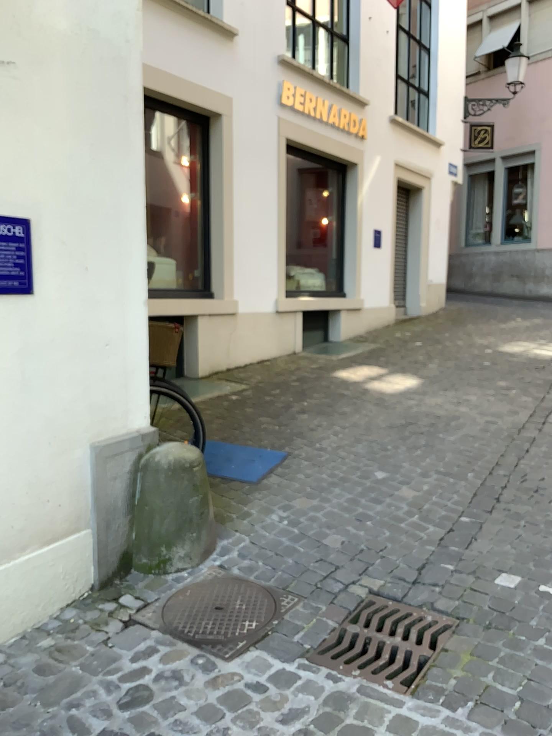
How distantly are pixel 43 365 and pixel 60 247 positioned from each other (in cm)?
47

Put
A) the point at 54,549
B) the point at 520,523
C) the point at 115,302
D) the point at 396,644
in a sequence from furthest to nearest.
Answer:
the point at 520,523 > the point at 115,302 > the point at 54,549 > the point at 396,644

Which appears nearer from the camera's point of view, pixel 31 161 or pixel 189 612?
pixel 31 161

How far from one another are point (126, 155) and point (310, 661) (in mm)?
2148

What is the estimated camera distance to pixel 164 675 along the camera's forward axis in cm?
213

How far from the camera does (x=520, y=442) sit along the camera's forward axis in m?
4.41

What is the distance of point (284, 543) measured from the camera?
10.1ft

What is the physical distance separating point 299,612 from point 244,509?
995mm

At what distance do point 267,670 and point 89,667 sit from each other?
2.07 ft

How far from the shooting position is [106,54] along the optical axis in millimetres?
2553

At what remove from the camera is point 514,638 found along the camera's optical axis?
2262 mm

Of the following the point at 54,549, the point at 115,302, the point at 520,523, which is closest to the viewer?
the point at 54,549

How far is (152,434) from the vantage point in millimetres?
2990

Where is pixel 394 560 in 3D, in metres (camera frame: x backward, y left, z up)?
(-2.88, -0.54, -0.91)

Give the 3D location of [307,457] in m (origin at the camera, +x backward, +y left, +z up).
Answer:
(-4.17, -0.21, -0.62)

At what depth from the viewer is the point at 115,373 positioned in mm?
2746

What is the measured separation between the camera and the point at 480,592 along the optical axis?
2584 millimetres

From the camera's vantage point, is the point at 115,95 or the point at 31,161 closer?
the point at 31,161

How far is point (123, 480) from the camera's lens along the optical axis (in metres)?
2.79

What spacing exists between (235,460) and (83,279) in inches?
73.7

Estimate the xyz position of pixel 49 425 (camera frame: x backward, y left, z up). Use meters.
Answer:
(-2.44, 0.90, -0.24)

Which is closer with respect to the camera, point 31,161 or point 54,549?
point 31,161

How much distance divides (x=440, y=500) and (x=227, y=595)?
1432 millimetres
